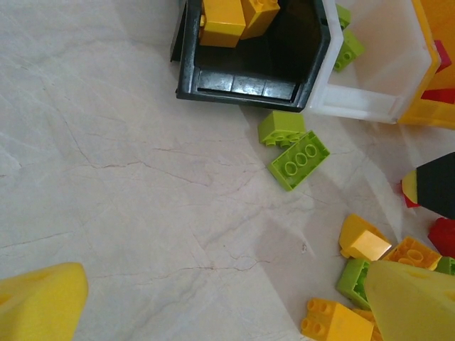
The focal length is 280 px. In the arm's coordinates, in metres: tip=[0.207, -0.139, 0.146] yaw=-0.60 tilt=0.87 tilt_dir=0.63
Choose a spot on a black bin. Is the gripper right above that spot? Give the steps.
Black bin: at (247, 74)
Going straight down, the gripper lands at: (160, 274)
Gap right in the image ≈ 0.052 m
Gap up in the image ≈ 0.157 m
Image right, in the arm's axes = (cos(yaw), sin(yaw)) = (cos(-0.60), sin(-0.60)) = (0.825, -0.565)
Image up, in the arm's axes = (-sin(yaw), cos(yaw)) = (0.565, 0.825)
Move = gap right × image right + gap up × image up = 0.052 × (0.825, -0.565) + 0.157 × (0.565, 0.825) = (0.132, 0.100) m
Target = tip + move = (0.207, -0.139) + (0.132, 0.100) = (0.339, -0.039) m
Length of the move = √(0.132² + 0.100²) = 0.166 m
Lined up (within 0.02 m)? 0.166 ≥ 0.02, so no
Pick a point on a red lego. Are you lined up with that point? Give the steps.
Red lego: at (441, 236)
Going straight down, the gripper lands at: (160, 274)
Gap right in the image ≈ 0.294 m
Gap up in the image ≈ 0.036 m
Image right, in the arm's axes = (cos(yaw), sin(yaw)) = (cos(-0.60), sin(-0.60)) = (0.825, -0.565)
Image up, in the arm's axes = (-sin(yaw), cos(yaw)) = (0.565, 0.825)
Move = gap right × image right + gap up × image up = 0.294 × (0.825, -0.565) + 0.036 × (0.565, 0.825) = (0.263, -0.136) m
Target = tip + move = (0.207, -0.139) + (0.263, -0.136) = (0.470, -0.275) m
Length of the move = √(0.263² + (-0.136)²) = 0.296 m
Lined up (within 0.02 m)? 0.296 ≥ 0.02, so no
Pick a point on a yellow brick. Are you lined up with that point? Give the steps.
Yellow brick: at (259, 12)
Going straight down, the gripper lands at: (160, 274)
Gap right in the image ≈ 0.068 m
Gap up in the image ≈ 0.235 m
Image right, in the arm's axes = (cos(yaw), sin(yaw)) = (cos(-0.60), sin(-0.60)) = (0.825, -0.565)
Image up, in the arm's axes = (-sin(yaw), cos(yaw)) = (0.565, 0.825)
Move = gap right × image right + gap up × image up = 0.068 × (0.825, -0.565) + 0.235 × (0.565, 0.825) = (0.189, 0.155) m
Target = tip + move = (0.207, -0.139) + (0.189, 0.155) = (0.396, 0.016) m
Length of the move = √(0.189² + 0.155²) = 0.244 m
Lined up (within 0.02 m)? 0.244 ≥ 0.02, so no
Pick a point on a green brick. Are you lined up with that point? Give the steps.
Green brick: at (303, 156)
Going straight down, the gripper lands at: (160, 274)
Gap right in the image ≈ 0.125 m
Gap up in the image ≈ 0.106 m
Image right, in the arm's axes = (cos(yaw), sin(yaw)) = (cos(-0.60), sin(-0.60)) = (0.825, -0.565)
Image up, in the arm's axes = (-sin(yaw), cos(yaw)) = (0.565, 0.825)
Move = gap right × image right + gap up × image up = 0.125 × (0.825, -0.565) + 0.106 × (0.565, 0.825) = (0.163, 0.017) m
Target = tip + move = (0.207, -0.139) + (0.163, 0.017) = (0.370, -0.122) m
Length of the move = √(0.163² + 0.017²) = 0.164 m
Lined up (within 0.02 m)? 0.164 ≥ 0.02, so no
